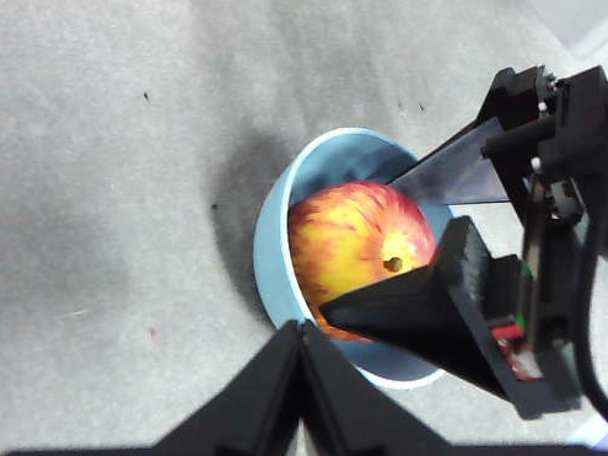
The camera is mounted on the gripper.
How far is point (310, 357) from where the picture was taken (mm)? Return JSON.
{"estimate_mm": 109}
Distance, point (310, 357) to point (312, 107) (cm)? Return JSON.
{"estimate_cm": 24.7}
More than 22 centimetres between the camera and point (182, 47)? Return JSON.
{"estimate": true}
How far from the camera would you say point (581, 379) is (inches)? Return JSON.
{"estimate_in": 6.3}
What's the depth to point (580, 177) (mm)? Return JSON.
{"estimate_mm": 186}
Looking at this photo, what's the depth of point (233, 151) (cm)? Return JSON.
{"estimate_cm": 28.9}
